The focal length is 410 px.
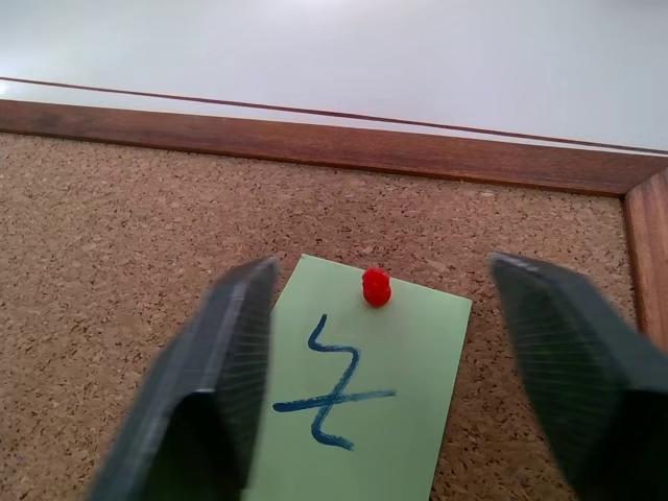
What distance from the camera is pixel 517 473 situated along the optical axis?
88 millimetres

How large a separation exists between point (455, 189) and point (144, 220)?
0.342 feet

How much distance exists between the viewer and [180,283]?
0.405ft

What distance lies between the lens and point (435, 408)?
97mm

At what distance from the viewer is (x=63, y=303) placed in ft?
0.41

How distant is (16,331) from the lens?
119 mm

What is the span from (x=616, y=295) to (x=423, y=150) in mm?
73

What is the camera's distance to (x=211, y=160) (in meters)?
0.15

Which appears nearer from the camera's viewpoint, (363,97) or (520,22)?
(363,97)

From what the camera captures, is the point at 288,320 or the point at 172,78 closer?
the point at 288,320

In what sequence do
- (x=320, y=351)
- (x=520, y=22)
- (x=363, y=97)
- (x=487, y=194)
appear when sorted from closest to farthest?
(x=320, y=351) → (x=487, y=194) → (x=363, y=97) → (x=520, y=22)

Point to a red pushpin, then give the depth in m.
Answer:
(375, 286), 0.110 m

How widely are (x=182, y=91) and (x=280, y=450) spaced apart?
0.547 feet

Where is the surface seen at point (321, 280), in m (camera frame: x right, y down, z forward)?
(-0.002, 0.009, 0.119)

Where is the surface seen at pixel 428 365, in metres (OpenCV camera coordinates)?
(0.025, 0.029, 0.103)

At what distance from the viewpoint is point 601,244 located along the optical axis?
11.7 cm

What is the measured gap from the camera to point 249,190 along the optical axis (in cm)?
14.2

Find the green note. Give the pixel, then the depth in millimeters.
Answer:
(359,402), 100 millimeters

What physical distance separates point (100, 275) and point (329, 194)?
3.03 inches
